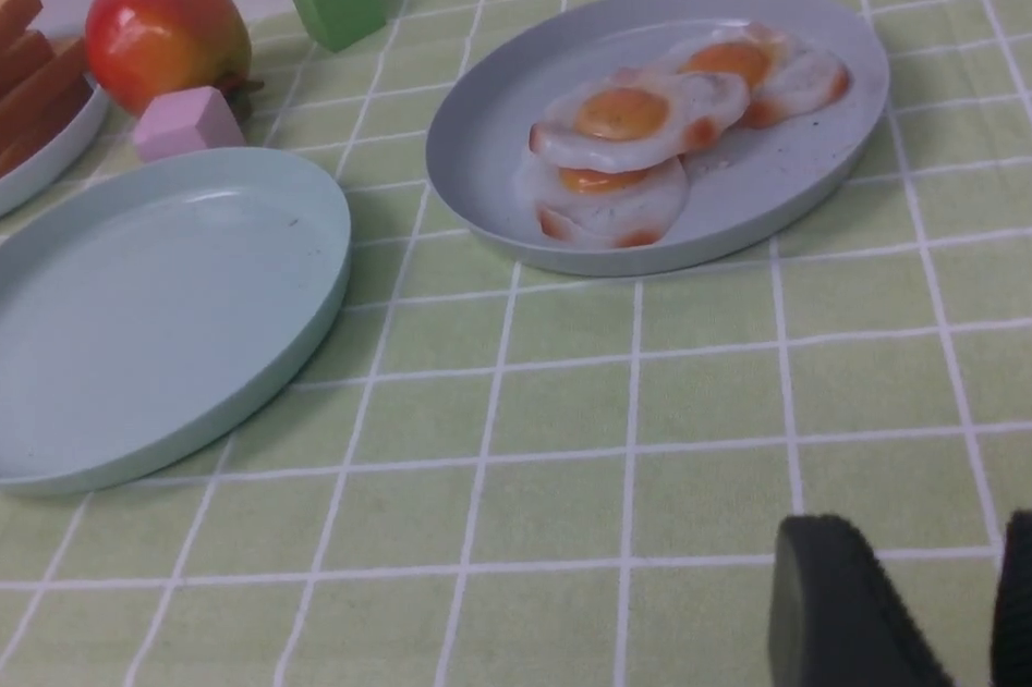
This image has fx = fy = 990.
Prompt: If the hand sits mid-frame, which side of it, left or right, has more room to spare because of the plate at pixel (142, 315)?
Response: Right.

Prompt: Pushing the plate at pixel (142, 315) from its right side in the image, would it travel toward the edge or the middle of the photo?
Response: The edge.

